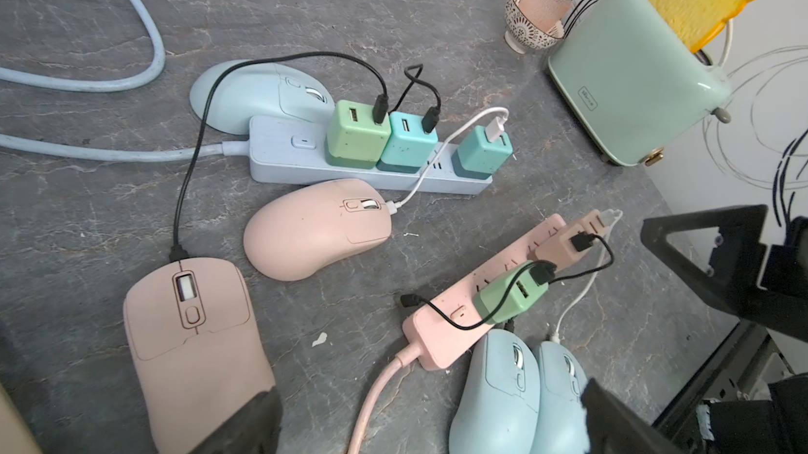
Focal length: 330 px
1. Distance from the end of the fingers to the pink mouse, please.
14.1 centimeters.
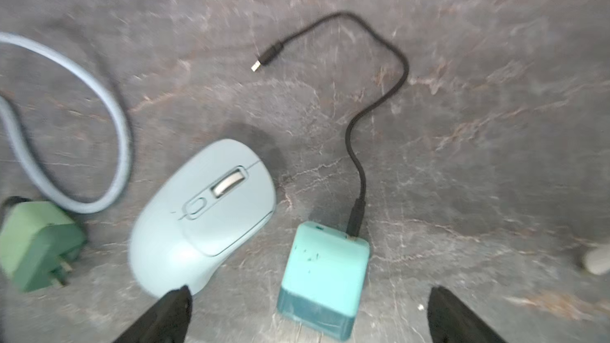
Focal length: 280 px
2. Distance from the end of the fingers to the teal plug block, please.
5.0 centimeters.
